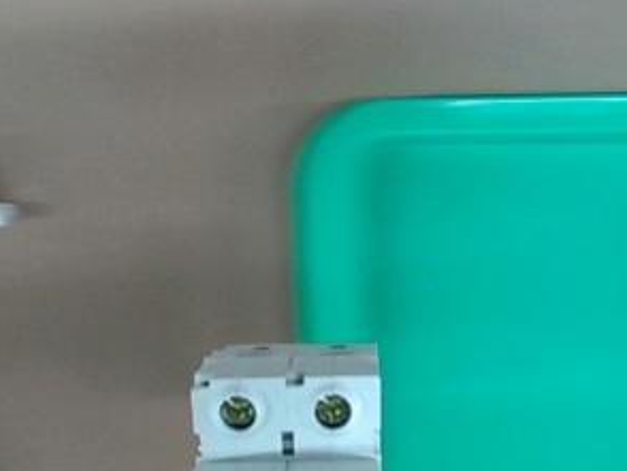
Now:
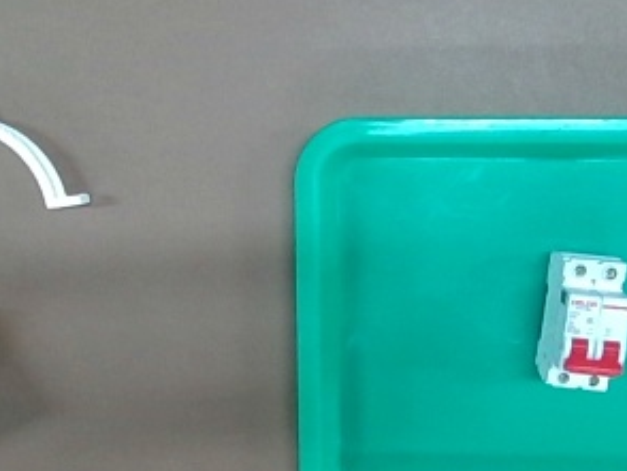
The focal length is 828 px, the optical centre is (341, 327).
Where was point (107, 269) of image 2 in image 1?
[43, 301]
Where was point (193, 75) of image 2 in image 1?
[139, 27]
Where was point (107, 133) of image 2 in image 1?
[22, 115]
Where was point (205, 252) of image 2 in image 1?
[176, 276]
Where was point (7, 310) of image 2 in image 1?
out of view
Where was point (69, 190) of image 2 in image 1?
out of view
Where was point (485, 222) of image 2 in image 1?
[565, 229]
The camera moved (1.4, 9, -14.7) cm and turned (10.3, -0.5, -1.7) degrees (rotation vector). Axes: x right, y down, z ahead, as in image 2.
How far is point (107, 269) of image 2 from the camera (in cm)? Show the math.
In image 1: (43, 301)
Lens distortion: small
Without the rotation = (43, 301) rotated by (-10.3, 0.5, 1.7) degrees = (47, 442)
Parallax in y = 442 - 269 = 173 px
Pixels from centre = 442 - 327 = 115 px
Depth = (focal length × move down - pixels from centre × move ahead) / parallax = (828 × 9 - 115 × (-14.7)) / 173 = (7452 - (-1690.5)) / 173 = 9142.5 / 173 = 52.8 cm
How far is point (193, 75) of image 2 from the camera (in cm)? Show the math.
In image 1: (139, 27)
Lens distortion: small
Without the rotation = (139, 27) rotated by (-10.3, 0.5, 1.7) degrees = (162, 182)
Parallax in y = 182 - 75 = 107 px
Pixels from centre = 182 - 327 = -145 px
Depth = (focal length × move down - pixels from centre × move ahead) / parallax = (828 × 9 - (-145) × (-14.7)) / 107 = (7452 - 2131.5) / 107 = 5320.5 / 107 = 49.7 cm
